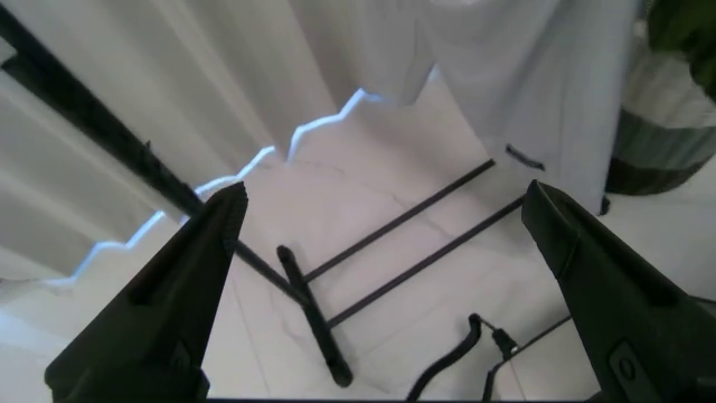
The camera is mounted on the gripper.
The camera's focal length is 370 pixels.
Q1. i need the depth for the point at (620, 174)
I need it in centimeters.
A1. 78

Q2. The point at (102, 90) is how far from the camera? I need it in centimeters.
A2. 94

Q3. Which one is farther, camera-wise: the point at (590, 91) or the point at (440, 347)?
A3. point at (440, 347)

